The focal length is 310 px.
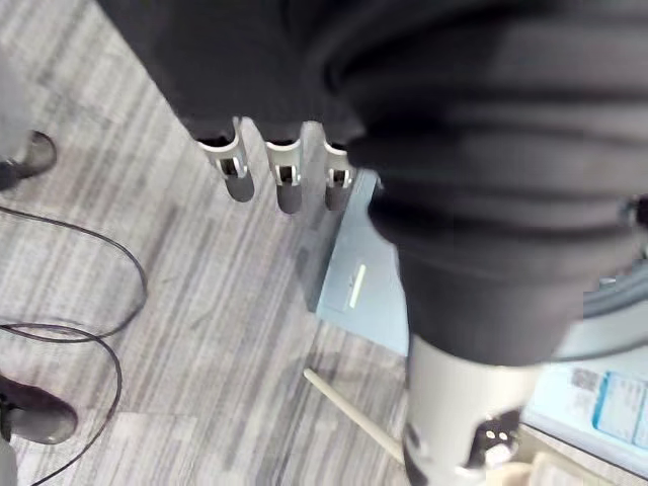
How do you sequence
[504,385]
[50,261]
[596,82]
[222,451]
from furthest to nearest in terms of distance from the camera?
[222,451] → [50,261] → [504,385] → [596,82]

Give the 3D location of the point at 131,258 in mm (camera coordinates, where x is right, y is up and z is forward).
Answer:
(-360, -8, 550)

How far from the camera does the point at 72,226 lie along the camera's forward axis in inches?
19.75

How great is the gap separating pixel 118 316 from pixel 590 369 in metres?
0.695

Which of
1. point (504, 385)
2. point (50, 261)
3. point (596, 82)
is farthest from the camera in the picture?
point (50, 261)

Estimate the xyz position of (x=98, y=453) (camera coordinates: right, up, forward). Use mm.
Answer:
(-424, -360, 556)

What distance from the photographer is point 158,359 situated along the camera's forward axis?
1.945ft

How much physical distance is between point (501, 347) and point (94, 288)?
2.107 ft

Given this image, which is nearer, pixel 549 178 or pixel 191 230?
pixel 549 178

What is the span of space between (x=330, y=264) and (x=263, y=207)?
0.211 m

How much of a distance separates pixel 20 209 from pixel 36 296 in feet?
0.449

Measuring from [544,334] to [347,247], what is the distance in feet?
2.194

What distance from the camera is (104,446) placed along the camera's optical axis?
0.560m

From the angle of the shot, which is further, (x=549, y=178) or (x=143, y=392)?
(x=143, y=392)

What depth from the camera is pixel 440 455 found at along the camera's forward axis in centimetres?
8.3

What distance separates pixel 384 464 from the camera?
3.327 feet

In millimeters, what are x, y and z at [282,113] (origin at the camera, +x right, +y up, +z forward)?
(-11, 31, 67)

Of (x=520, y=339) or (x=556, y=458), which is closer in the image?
(x=520, y=339)

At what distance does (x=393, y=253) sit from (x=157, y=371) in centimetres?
51.0

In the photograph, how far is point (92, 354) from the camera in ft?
1.752

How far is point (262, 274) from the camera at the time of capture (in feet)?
2.269

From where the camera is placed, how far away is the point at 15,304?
0.471 meters

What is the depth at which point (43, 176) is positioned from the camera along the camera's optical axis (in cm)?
47.7
